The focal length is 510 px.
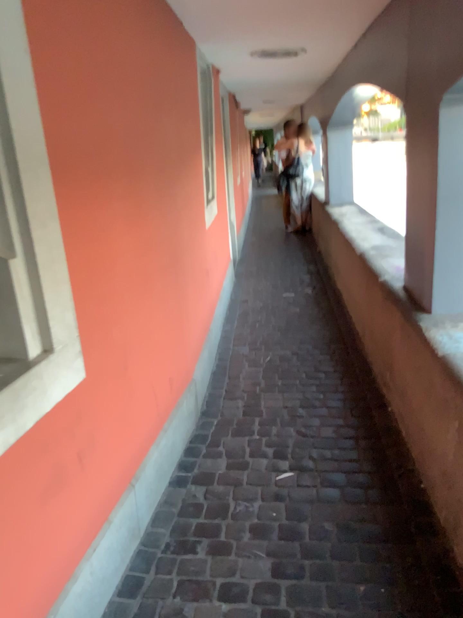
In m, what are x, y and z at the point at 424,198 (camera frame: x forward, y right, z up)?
(2.07, 0.79, 0.43)

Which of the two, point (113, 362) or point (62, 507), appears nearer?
point (62, 507)

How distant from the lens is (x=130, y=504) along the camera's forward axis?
1764 millimetres

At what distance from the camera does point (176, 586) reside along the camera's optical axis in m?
1.63

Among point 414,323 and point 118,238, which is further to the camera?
point 414,323

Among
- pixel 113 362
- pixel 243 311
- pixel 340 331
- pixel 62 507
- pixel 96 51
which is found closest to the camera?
pixel 62 507

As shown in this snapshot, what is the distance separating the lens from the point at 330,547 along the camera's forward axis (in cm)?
174

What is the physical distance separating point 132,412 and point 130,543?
44cm

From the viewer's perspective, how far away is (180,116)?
255 centimetres

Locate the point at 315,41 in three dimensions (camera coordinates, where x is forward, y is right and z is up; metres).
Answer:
(3.15, 0.53, 1.62)

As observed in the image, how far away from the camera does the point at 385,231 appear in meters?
4.08

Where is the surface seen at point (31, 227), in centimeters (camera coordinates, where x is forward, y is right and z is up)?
(124, -49, 18)

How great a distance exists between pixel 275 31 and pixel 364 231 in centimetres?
186

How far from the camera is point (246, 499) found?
2008 mm

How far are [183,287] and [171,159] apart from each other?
62 centimetres

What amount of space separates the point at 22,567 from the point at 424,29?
2.20m

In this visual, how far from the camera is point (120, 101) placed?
1.70 meters

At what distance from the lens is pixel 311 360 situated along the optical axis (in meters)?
3.28

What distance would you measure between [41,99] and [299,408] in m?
1.96

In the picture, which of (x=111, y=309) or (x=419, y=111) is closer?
(x=111, y=309)

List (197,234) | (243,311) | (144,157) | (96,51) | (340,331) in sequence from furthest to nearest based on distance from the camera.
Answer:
(243,311) → (340,331) → (197,234) → (144,157) → (96,51)

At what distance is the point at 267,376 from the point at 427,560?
1.51 m

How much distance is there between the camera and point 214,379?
3.06 meters
